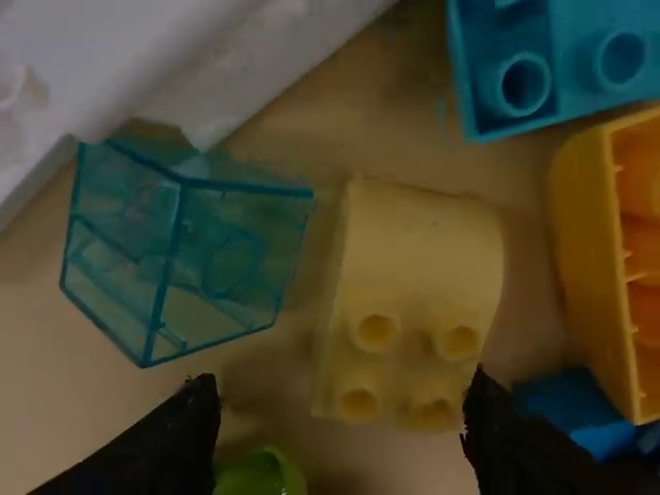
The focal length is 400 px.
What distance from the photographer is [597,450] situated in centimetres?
8.8

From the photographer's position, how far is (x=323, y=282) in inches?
3.74

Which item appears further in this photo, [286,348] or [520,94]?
[286,348]

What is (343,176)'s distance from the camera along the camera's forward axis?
3.58 inches

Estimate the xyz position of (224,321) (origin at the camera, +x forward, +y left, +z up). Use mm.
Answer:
(84, 24, -15)

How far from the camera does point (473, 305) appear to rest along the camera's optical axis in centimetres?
7.8

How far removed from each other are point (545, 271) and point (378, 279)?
0.053 m

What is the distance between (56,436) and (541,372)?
5.11 inches

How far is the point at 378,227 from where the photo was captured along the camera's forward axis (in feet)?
0.245

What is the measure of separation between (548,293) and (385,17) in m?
0.077

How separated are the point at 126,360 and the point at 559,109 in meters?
0.108

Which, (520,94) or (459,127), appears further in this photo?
(459,127)

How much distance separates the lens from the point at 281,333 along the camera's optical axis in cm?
10.0

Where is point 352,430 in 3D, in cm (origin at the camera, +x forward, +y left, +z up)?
(11.1, -0.4, -4.9)

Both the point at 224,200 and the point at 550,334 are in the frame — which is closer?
the point at 224,200

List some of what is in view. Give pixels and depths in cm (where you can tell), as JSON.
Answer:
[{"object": "clear teal block", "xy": [187, 249]}, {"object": "pale yellow block", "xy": [413, 259], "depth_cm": 7.5}]

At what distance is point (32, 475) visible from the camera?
105 mm

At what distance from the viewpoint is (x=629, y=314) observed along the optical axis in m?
0.077
